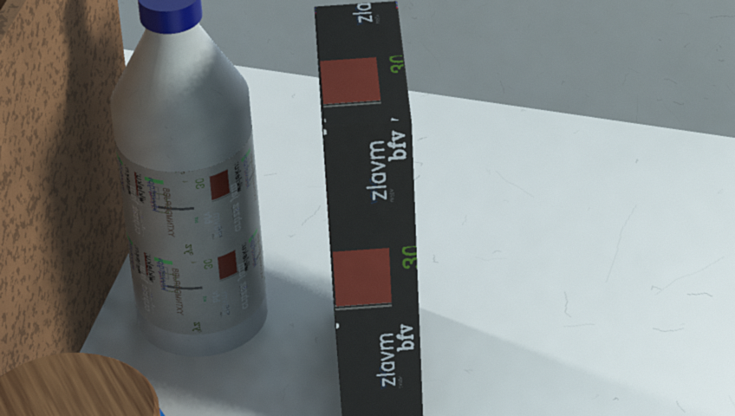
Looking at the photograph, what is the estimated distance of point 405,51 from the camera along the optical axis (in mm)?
1793

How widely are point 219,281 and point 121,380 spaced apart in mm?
177

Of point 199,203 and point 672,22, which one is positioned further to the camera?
point 672,22

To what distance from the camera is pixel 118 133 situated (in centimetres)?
129.6

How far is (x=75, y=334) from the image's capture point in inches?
53.57

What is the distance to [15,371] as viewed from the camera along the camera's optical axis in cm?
117.3

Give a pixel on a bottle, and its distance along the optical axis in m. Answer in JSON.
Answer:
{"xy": [189, 186], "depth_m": 1.295}

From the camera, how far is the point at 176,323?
1.352 m

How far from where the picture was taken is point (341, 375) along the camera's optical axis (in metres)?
1.289

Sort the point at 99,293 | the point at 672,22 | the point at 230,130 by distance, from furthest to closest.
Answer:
the point at 672,22 > the point at 99,293 > the point at 230,130

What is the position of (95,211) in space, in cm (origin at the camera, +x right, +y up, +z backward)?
(-13.9, -0.2, -136.8)

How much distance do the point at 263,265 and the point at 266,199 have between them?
9.9cm

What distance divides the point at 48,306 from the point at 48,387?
0.503 ft

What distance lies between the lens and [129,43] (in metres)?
1.860

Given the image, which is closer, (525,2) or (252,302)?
(252,302)

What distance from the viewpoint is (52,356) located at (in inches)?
46.46

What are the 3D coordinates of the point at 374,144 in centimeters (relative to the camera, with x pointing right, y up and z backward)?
(0.3, 2.9, -120.2)

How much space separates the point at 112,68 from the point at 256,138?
0.159 metres
